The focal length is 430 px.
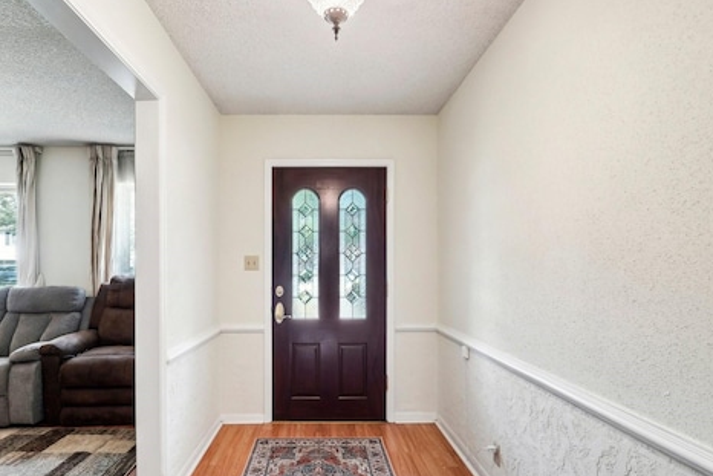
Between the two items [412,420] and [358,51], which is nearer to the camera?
[358,51]

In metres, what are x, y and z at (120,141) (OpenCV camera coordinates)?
(-2.46, -0.99, 4.45)

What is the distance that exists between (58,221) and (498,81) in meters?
4.45

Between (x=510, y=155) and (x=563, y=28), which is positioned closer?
(x=563, y=28)

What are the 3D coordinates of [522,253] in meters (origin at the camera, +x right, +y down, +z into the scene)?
(0.79, 0.08, 2.14)

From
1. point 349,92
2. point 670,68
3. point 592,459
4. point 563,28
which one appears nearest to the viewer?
point 670,68

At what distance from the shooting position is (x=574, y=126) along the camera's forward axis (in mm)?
1745

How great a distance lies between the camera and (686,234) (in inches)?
47.0

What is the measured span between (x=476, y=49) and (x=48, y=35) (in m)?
2.47

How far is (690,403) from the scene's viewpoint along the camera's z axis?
1.14 metres

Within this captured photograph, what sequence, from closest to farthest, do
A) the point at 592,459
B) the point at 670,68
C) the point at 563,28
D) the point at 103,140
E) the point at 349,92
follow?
1. the point at 670,68
2. the point at 592,459
3. the point at 563,28
4. the point at 349,92
5. the point at 103,140

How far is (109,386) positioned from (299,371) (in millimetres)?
1535

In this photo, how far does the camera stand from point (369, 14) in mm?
2277

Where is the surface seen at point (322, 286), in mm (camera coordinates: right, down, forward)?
(-297, 418, 3606)

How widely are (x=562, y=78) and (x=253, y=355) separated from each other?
2868 millimetres

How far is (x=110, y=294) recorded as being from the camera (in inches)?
158

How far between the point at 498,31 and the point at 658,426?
6.74ft

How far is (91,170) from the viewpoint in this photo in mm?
4459

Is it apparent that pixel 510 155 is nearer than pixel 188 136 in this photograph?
Yes

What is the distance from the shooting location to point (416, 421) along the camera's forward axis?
139 inches

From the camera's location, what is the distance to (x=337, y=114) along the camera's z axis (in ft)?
12.0

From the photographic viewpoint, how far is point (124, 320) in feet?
12.9

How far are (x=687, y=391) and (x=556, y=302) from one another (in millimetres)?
677
